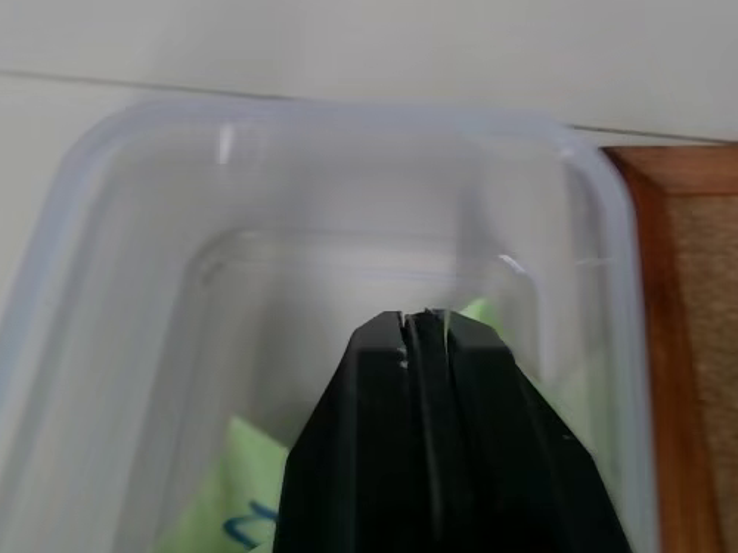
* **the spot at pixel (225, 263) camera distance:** 0.208 m
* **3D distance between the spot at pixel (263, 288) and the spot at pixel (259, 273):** 0.006 m
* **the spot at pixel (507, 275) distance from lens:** 0.192 m
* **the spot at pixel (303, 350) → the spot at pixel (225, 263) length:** 0.045 m
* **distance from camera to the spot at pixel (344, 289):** 0.199 m
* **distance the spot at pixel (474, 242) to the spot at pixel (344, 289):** 0.047 m
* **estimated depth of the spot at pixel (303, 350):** 0.191 m
